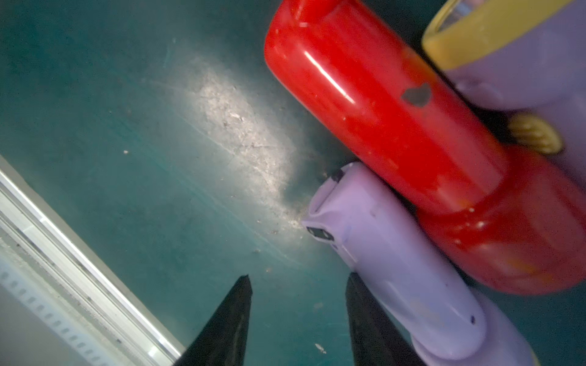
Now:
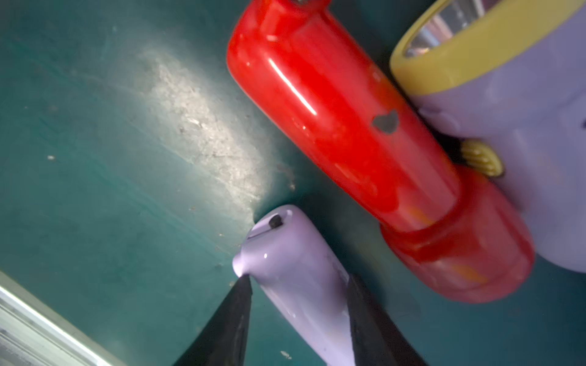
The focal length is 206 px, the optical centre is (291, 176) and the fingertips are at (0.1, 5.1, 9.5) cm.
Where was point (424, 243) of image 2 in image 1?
[464, 225]
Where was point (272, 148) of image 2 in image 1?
[304, 138]
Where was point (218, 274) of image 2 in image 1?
[255, 259]
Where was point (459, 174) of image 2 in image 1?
[507, 152]
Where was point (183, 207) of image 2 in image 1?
[226, 195]
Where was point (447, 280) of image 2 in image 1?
[493, 266]
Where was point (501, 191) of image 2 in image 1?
[561, 170]
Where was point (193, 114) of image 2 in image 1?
[234, 109]
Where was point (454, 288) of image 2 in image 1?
[501, 276]
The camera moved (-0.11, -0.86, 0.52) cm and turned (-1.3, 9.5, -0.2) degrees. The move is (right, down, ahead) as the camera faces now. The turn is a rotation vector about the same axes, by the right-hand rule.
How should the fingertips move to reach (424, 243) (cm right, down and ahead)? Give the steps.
In image 1: (464, 225)
Lens distortion: small
Without the rotation = (464, 225) rotated by (1.3, -9.5, 0.2) degrees = (412, 215)
Shift in y = 215 - 243 = -28 px
Pixels from centre = 215 - 176 = 39 px
Depth = (focal length * move down - pixels from centre * move ahead) / shift = (206 * (-0.86) - 39 * 0.52) / (-28) = (-177.16 - 20.28) / (-28) = -197.44 / (-28) = 7.1 cm
Right of the camera: about 4.5 cm
Down from the camera: about 2.1 cm
From the fingertips = (right, down, depth) - fingertips = (4.5, 2.1, 7.1) - (0.1, 5.1, 9.5) = (4.4, -3.0, -2.4) cm
Between the fingers? no
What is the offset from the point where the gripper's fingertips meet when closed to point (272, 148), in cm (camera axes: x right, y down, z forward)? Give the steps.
In image 1: (304, 138)
Lens distortion: small
Without the rotation = (304, 138) rotated by (1.3, -9.5, 0.2) degrees = (270, 133)
Shift in y = 133 - 148 = -15 px
Pixels from centre = 133 - 176 = -43 px
Depth = (focal length * move down - pixels from centre * move ahead) / shift = (206 * (-0.86) - (-43) * 0.52) / (-15) = (-177.16 - (-22.36)) / (-15) = -154.8 / (-15) = 10.3 cm
Right of the camera = (x - centre x) * depth / focal length = (272 - 291) * 10.3 / 206 = -1.0 cm
Down from the camera = (y - centre y) * depth / focal length = (148 - 176) * 10.3 / 206 = -1.4 cm
From the fingertips = (right, down, depth) - fingertips = (-1.0, -1.4, 10.3) - (0.1, 5.1, 9.5) = (-1.1, -6.5, 0.8) cm
Between the fingers? no
